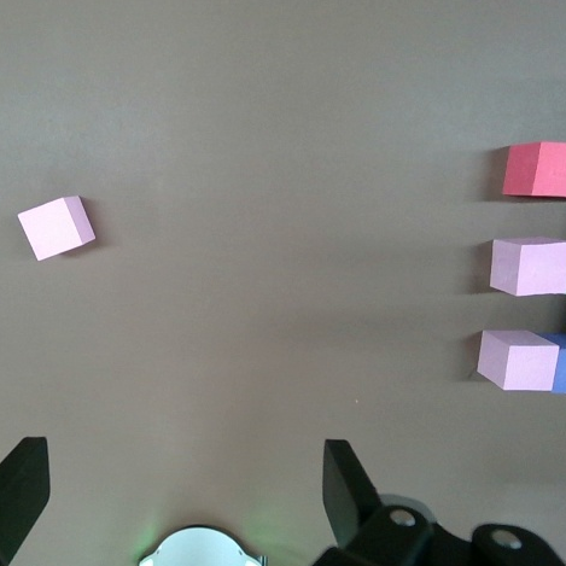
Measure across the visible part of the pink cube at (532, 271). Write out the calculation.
Real size ≈ 6.7 cm
Edges: (532, 238), (532, 293)
Size in the image = 293 - 238 = 55 px
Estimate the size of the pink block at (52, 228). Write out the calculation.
Real size ≈ 7.7 cm
Edges: (27, 238), (86, 215)
Size in the image = √((86 - 27)² + (238 - 215)²) = 63 px
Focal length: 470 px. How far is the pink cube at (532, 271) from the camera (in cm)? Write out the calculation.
Depth = focal length · real size / size in the image = 470 · 6.7 / 55 = 57.3 cm
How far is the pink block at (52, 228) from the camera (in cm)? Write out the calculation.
Depth = focal length · real size / size in the image = 470 · 7.7 / 63 = 57.4 cm
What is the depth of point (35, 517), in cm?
14.2
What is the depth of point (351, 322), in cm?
63.3
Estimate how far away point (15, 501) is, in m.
0.13
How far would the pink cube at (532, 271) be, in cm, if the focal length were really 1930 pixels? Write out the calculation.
Depth = focal length · real size / size in the image = 1930 · 6.7 / 55 = 235.1 cm
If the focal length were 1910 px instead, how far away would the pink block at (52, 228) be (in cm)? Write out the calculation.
Depth = focal length · real size / size in the image = 1910 · 7.7 / 63 = 233.4 cm
